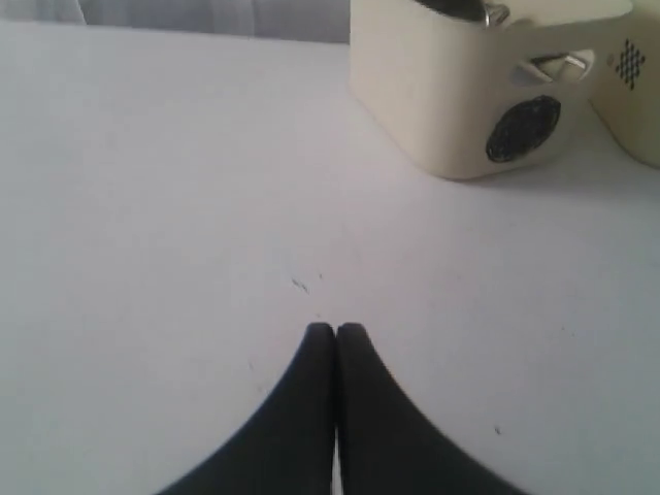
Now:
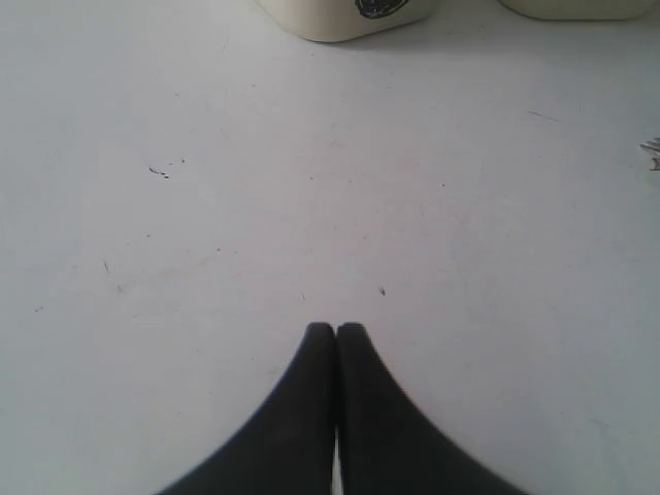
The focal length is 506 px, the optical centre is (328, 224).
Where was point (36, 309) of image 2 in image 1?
[195, 396]
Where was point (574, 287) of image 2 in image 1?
out of view
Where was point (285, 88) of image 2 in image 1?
[412, 217]
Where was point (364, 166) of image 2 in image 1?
[483, 302]
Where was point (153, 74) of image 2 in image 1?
[301, 194]
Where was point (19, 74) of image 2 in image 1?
[197, 184]
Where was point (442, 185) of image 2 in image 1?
[561, 332]
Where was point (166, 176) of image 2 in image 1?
[306, 290]
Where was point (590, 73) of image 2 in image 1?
out of view
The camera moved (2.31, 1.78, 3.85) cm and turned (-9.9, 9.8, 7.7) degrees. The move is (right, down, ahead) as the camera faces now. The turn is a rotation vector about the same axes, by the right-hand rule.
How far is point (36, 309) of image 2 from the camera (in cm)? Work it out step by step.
In image 1: (195, 396)
Lens distortion: small
Corrected for the turn = (195, 396) rotated by (9.9, -9.8, -7.7) degrees = (125, 332)
Shift in x = 125 - 36 = 89 px
Pixels from centre = 125 - 328 = -203 px
Depth = (focal length · move right - pixels from centre · move ahead) / shift = (506 · 2.31 - (-203) · 3.85) / 89 = (1168.86 - (-781.55)) / 89 = 1950.41 / 89 = 21.9 cm
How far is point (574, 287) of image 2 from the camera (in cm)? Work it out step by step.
In image 1: out of view, so can't triangulate
Estimated depth ≈ 26.5 cm
